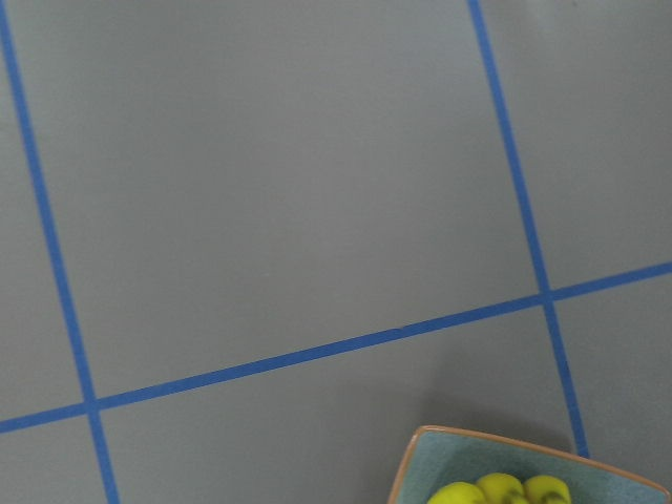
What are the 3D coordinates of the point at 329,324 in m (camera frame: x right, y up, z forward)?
(-0.006, -0.062, 0.428)

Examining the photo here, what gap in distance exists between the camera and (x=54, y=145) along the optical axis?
412 millimetres

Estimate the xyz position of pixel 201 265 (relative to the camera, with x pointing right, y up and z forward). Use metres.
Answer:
(-0.116, -0.009, 0.420)

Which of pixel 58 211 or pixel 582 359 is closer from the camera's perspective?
pixel 58 211

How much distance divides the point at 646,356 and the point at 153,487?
45.6 centimetres

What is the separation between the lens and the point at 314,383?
426mm

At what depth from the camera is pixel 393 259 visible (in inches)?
17.05

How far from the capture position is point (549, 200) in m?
0.445

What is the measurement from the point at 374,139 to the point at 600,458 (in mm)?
357

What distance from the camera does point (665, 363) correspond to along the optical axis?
452 millimetres

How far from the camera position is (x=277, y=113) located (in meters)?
0.427

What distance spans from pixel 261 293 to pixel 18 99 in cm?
26.3

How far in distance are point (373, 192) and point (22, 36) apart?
0.327 metres

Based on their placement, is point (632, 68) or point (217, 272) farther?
point (632, 68)

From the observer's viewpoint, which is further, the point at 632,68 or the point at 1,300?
the point at 632,68

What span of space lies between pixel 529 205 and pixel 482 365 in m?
0.152

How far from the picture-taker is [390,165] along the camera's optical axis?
1.424ft

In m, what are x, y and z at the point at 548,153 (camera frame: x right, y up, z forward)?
(0.194, 0.092, 0.445)

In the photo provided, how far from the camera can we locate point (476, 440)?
37.6 centimetres

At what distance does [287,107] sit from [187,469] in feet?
1.065

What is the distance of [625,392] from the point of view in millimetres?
448
